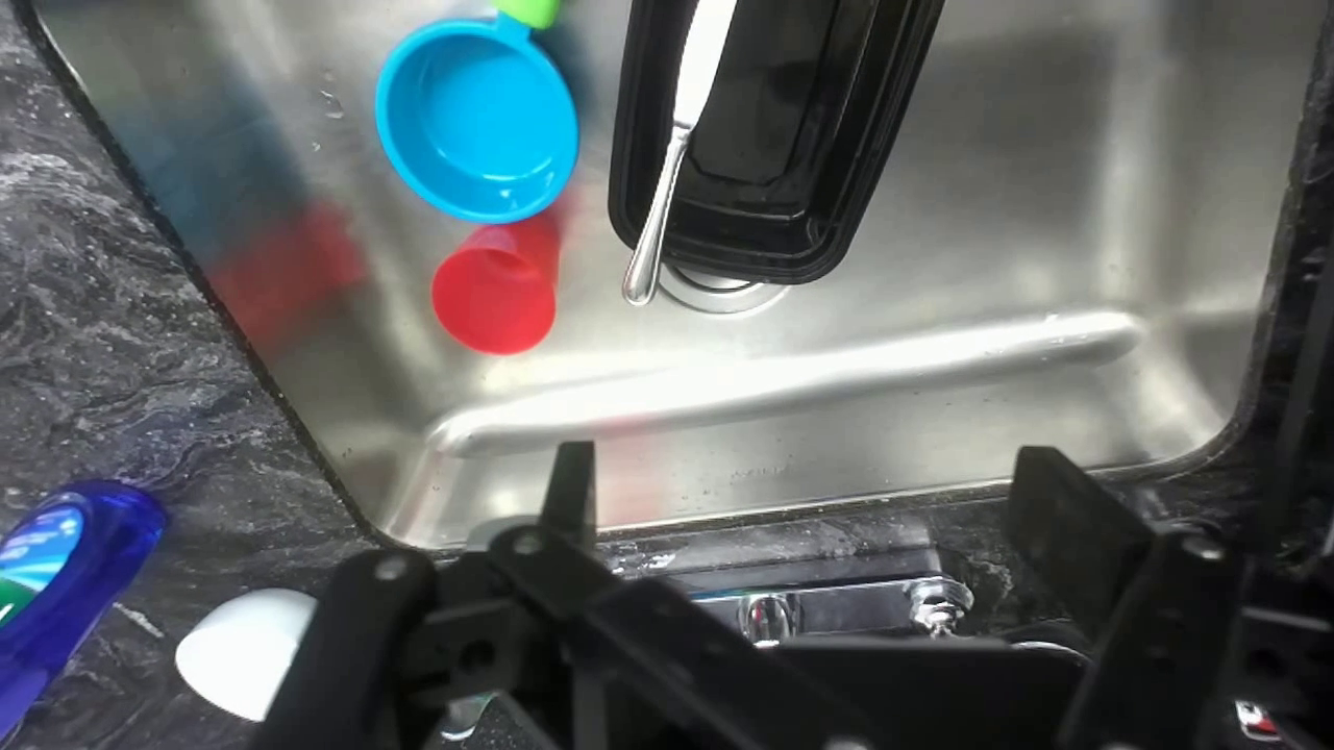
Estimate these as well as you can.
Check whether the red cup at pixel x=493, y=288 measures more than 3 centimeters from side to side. Yes.
